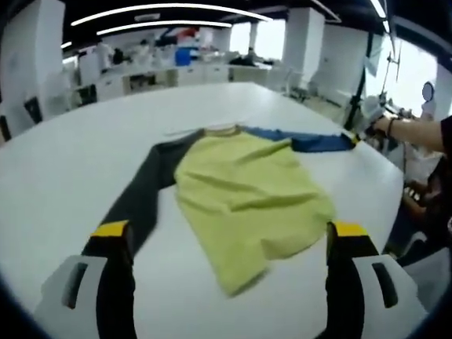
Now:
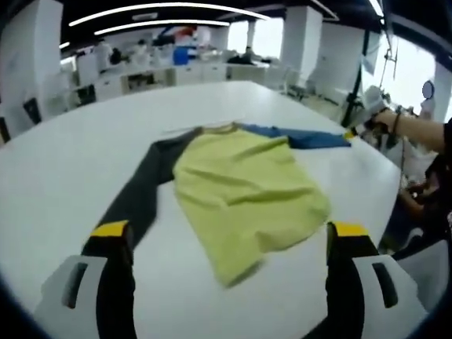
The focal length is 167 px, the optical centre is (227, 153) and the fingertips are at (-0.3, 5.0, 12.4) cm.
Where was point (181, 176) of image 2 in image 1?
[183, 180]
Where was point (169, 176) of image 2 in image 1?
[171, 181]
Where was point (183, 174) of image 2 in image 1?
[185, 178]
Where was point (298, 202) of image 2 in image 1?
[303, 208]
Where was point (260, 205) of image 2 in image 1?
[264, 211]
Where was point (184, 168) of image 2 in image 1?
[185, 172]
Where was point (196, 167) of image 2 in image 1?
[198, 171]
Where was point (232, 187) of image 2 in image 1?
[236, 193]
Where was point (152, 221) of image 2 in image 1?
[153, 227]
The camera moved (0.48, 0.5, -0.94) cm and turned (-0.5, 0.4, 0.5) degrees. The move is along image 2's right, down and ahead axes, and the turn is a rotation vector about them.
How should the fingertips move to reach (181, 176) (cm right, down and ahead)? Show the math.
In image 1: (183, 180)
Lens distortion: small
Corrected for the turn = (183, 180) rotated by (0.5, -0.4, -0.5) degrees = (182, 179)
Parallax in y = 179 - 176 = 3 px, too small to triangulate
Depth ≈ 32.6 cm
Right of the camera ≈ -9.3 cm
Down from the camera ≈ 4.6 cm
From the fingertips = (right, down, depth) - fingertips = (-9.3, 4.6, 32.6) - (-0.3, 5.0, 12.4) = (-9.0, -0.4, 20.2) cm
Between the fingers? no
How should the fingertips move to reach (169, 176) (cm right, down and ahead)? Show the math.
In image 1: (171, 181)
Lens distortion: small
Corrected for the turn = (171, 181) rotated by (0.5, -0.4, -0.5) degrees = (170, 180)
Parallax in y = 180 - 176 = 4 px, too small to triangulate
Depth ≈ 33.0 cm
Right of the camera ≈ -12.0 cm
Down from the camera ≈ 4.9 cm
From the fingertips = (right, down, depth) - fingertips = (-12.0, 4.9, 33.0) - (-0.3, 5.0, 12.4) = (-11.7, -0.1, 20.6) cm
Between the fingers? no
